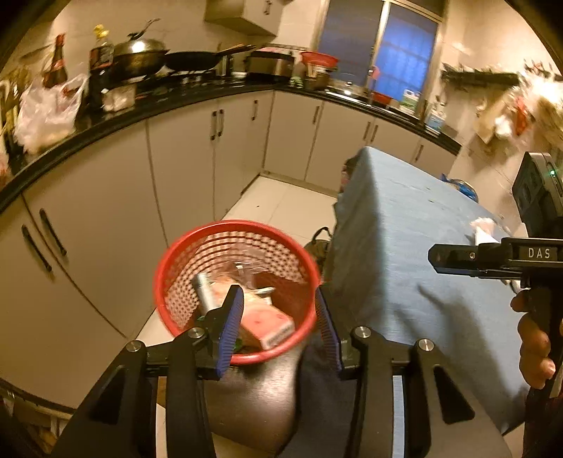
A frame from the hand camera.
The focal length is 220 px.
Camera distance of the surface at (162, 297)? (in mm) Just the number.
217
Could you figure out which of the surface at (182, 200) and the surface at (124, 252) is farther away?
surface at (182, 200)
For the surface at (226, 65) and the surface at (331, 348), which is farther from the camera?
surface at (226, 65)
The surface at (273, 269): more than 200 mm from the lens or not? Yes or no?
Yes
